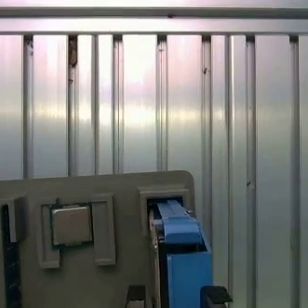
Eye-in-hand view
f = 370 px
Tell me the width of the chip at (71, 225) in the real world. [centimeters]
It measures about 3.3 centimeters.

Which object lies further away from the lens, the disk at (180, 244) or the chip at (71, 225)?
The chip sits farther back.

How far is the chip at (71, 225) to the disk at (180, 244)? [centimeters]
Just about 16.1 centimeters.

